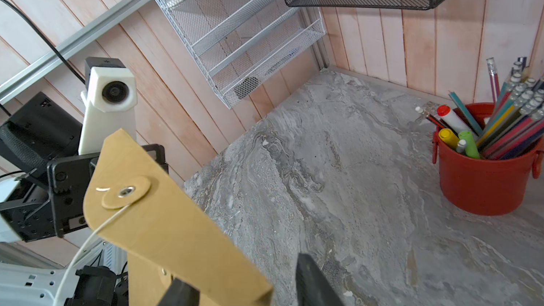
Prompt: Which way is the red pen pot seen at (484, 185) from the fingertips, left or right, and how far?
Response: right 295 millimeters

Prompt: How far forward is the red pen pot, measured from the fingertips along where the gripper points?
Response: 188 millimeters

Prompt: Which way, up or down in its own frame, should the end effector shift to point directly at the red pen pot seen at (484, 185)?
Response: down

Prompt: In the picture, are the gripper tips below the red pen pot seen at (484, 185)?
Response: yes

